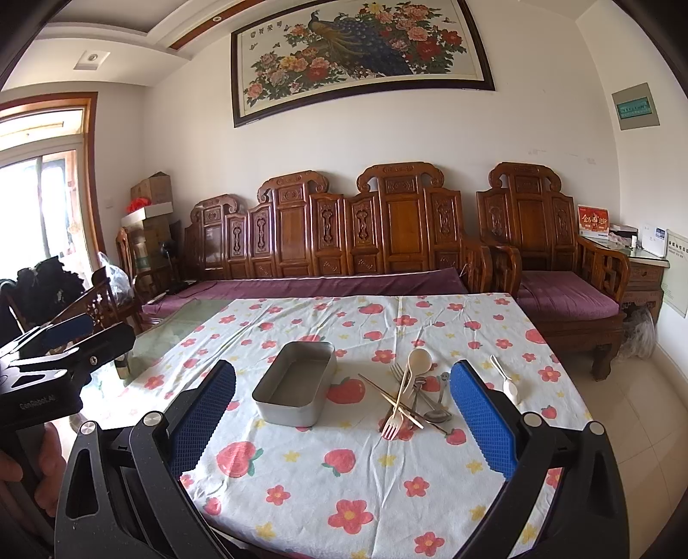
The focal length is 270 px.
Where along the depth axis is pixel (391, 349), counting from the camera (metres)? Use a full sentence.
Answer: Pixel (391, 349) lies at roughly 0.623 m from the camera.
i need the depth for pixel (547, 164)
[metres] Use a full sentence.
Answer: In this image, the depth of pixel (547, 164) is roughly 1.147 m.
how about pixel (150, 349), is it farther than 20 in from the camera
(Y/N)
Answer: Y
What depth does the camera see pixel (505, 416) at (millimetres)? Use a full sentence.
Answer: The estimated depth of pixel (505, 416) from the camera is 72 mm.
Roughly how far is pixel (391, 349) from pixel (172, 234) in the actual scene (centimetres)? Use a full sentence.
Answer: Pixel (391, 349) and pixel (172, 234) are 219.8 cm apart.
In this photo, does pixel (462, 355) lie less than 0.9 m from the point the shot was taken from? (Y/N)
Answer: Y
